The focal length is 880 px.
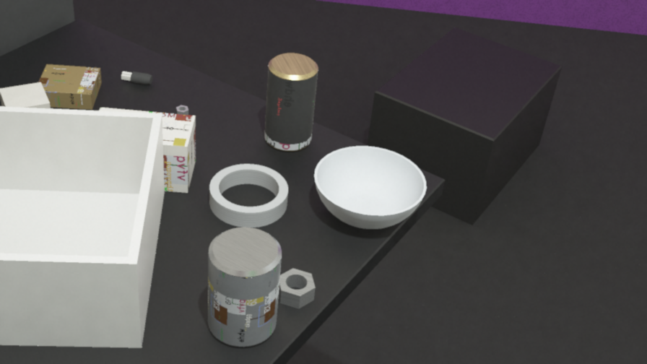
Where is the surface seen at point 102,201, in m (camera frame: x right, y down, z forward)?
(-0.275, 0.024, 1.094)

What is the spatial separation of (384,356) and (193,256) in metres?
1.148

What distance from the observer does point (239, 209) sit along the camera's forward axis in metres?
1.072

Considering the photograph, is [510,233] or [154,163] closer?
[154,163]

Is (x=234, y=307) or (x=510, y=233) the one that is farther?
(x=510, y=233)

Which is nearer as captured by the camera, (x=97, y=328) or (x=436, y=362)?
(x=97, y=328)

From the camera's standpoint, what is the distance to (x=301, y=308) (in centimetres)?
98.4

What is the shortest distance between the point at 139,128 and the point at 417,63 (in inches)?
65.26

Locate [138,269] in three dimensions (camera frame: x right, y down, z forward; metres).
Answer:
(-0.181, 0.085, 0.860)

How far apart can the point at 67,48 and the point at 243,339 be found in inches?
26.50

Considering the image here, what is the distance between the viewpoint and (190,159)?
1122 millimetres

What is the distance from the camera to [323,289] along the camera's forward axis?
1.011 m

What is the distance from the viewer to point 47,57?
135.5 centimetres

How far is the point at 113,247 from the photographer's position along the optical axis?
1031 millimetres

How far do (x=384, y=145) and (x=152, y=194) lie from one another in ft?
5.293

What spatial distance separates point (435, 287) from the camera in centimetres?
229.5

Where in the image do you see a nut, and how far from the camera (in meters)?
(296, 295), 0.971 meters

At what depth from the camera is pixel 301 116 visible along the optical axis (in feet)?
3.874

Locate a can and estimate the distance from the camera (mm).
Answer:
[290, 101], 1161 mm

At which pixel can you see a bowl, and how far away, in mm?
(369, 186), 1157 mm
